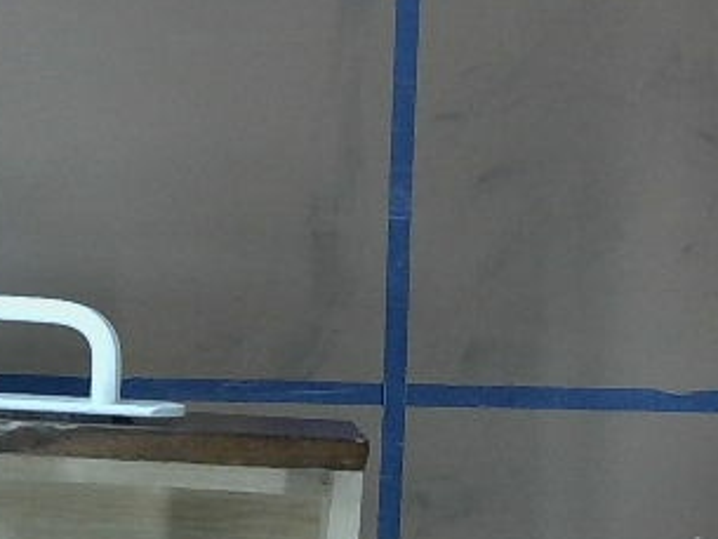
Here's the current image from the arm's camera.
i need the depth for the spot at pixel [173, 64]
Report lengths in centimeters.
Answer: 46.5 centimetres
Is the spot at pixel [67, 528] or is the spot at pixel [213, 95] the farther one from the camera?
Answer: The spot at pixel [213, 95]
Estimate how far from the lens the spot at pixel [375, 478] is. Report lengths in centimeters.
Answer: 47.9 centimetres
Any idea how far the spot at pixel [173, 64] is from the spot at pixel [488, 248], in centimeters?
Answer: 15.6 centimetres
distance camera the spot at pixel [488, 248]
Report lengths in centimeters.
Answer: 47.7 centimetres
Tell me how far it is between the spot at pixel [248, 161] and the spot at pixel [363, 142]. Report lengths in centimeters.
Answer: 5.0 centimetres
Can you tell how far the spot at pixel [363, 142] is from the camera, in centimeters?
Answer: 47.1 centimetres
